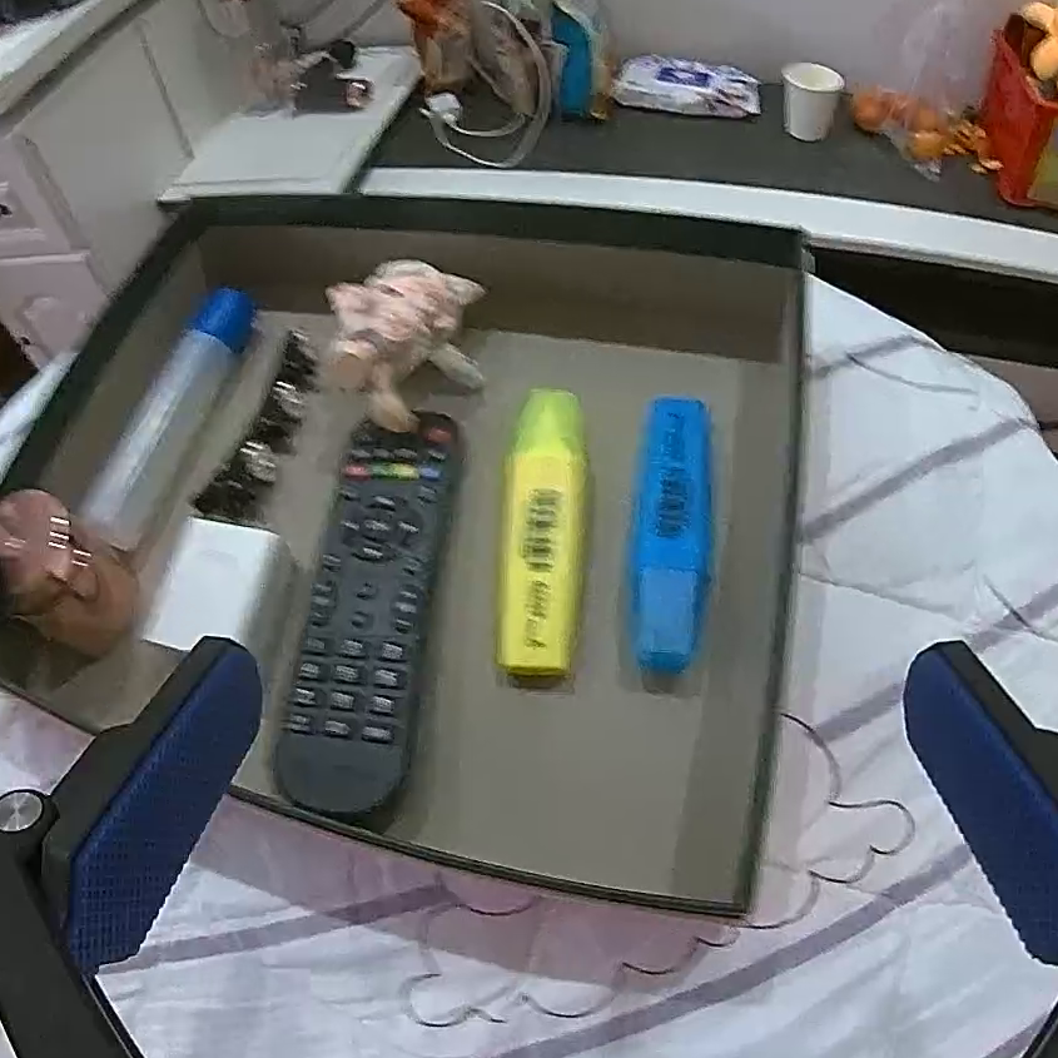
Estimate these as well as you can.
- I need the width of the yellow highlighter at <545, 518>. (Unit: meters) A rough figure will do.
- The width of the yellow highlighter at <545, 518> is 0.03 meters.
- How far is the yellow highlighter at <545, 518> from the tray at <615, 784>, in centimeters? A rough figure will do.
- The Euclidean distance from the yellow highlighter at <545, 518> to the tray at <615, 784> measures 9 centimeters.
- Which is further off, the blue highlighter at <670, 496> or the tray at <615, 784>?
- Seen from the camera, of the blue highlighter at <670, 496> and the tray at <615, 784> the further one is the blue highlighter.
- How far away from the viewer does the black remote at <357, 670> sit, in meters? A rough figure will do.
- The black remote at <357, 670> lies at roughly 0.22 meters from the camera.
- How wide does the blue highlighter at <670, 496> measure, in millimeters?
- The width of the blue highlighter at <670, 496> is 26 millimeters.
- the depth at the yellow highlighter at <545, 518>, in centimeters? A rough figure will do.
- From the lens, the yellow highlighter at <545, 518> is about 25 centimeters away.
